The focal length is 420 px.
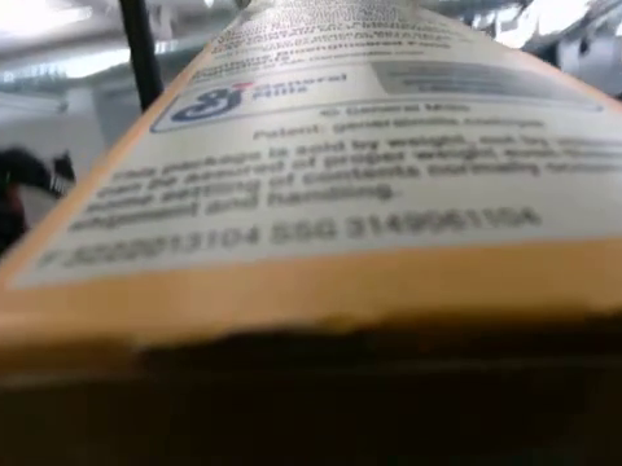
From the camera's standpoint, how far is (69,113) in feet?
13.56

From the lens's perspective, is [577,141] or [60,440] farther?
[577,141]

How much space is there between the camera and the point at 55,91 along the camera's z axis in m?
4.09

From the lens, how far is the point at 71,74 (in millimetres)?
4112

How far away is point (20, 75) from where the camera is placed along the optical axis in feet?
13.13

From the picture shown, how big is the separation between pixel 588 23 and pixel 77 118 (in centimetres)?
523.1

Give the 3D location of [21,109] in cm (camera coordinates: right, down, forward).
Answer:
(-268.5, -115.1, 402.4)

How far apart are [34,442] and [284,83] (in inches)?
2.55

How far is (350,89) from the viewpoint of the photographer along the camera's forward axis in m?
0.07

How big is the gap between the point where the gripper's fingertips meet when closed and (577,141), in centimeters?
6.5

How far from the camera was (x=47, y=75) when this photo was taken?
13.315 feet

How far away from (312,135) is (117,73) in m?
4.80

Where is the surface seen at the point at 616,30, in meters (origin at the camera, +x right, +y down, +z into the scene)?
(3.076, -2.045, 4.051)

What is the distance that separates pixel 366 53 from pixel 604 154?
5.3cm

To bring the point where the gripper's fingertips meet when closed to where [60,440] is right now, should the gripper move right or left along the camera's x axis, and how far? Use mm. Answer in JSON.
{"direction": "left", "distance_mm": 37}

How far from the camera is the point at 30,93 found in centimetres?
403.7

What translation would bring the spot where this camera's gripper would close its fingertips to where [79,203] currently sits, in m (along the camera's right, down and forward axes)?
(-0.046, -0.023, -0.052)

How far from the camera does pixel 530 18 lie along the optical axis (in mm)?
4445

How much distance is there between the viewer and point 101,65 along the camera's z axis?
4161 millimetres

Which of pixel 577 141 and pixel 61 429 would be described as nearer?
pixel 61 429

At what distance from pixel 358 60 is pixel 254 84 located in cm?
2.2

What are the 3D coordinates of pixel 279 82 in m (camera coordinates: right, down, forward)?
(-0.006, -0.028, 0.079)

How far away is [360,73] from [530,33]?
214.83 inches
